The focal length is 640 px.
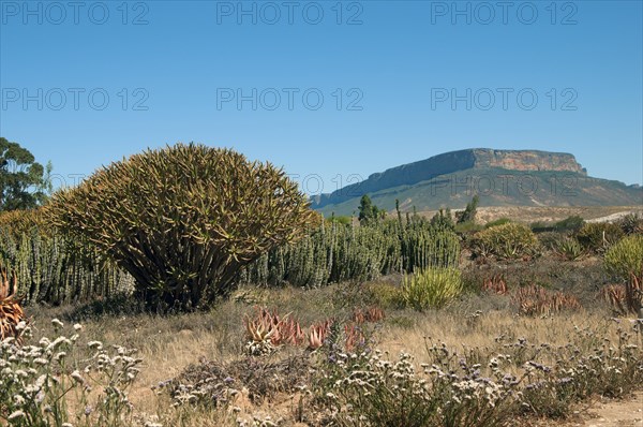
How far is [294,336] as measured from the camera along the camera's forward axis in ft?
28.4

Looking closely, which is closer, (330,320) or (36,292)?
(330,320)

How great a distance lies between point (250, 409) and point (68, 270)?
29.8 ft

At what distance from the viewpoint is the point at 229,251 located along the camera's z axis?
11.0 metres

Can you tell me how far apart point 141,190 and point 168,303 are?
2386mm

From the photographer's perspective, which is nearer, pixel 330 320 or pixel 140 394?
pixel 140 394

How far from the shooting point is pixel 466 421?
480cm

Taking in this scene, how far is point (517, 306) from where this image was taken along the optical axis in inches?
475

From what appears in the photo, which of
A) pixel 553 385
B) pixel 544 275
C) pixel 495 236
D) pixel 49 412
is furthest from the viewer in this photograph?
pixel 495 236

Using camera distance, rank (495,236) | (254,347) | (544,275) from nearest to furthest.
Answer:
(254,347) < (544,275) < (495,236)

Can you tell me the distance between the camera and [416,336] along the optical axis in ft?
29.0

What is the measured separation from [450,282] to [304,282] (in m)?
4.90

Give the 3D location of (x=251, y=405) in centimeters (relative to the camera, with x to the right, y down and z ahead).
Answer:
(-68, 185, 614)

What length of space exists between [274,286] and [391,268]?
5.58 metres

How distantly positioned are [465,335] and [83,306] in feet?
26.1

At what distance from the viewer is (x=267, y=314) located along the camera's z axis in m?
8.71

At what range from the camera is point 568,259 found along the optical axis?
24078mm

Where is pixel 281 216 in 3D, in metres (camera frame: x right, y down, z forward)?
(-0.75, 0.05, 11.79)

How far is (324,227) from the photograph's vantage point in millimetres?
17656

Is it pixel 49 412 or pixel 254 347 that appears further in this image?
pixel 254 347

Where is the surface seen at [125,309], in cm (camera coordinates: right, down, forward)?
(-371, 182, 1205)

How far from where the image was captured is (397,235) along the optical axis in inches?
813

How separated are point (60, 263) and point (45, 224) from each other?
1881mm
